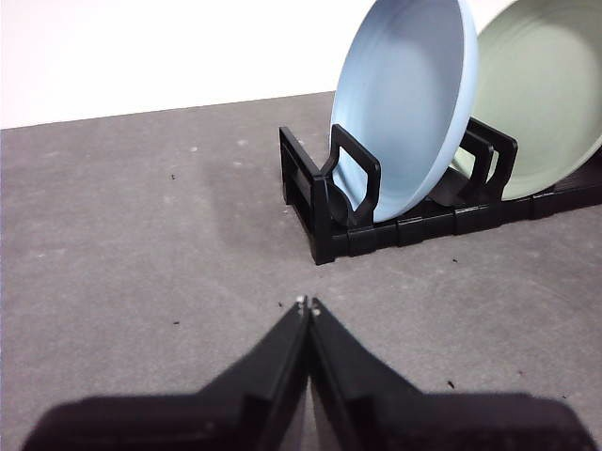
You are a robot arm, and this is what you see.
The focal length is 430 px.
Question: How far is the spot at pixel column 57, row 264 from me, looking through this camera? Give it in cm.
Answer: ~35.5 cm

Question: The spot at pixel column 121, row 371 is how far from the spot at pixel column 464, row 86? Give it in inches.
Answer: ~10.9 in

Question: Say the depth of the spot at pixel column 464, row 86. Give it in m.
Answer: ~0.272 m

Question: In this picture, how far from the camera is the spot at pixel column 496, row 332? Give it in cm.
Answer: ~27.8 cm

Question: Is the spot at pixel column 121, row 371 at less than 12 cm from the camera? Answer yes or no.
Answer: no

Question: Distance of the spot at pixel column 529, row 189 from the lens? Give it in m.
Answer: ~0.367 m

